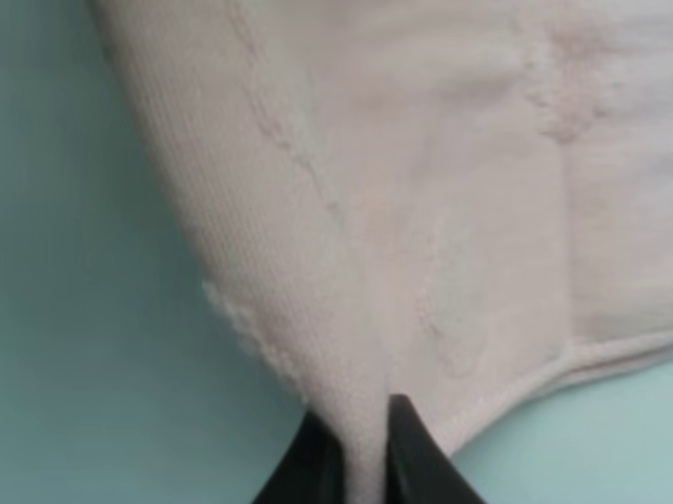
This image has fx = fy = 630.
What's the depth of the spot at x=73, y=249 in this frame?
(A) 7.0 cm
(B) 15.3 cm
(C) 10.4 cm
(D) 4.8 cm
B
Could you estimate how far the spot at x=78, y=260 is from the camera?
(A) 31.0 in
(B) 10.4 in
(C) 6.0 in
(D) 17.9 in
C
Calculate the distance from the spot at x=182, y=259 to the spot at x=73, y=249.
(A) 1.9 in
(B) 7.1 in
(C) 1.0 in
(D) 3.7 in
C
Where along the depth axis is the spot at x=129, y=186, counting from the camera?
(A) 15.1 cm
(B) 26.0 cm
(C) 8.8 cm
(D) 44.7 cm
A
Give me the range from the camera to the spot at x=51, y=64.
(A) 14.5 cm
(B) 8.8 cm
A
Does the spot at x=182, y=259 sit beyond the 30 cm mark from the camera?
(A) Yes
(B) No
B
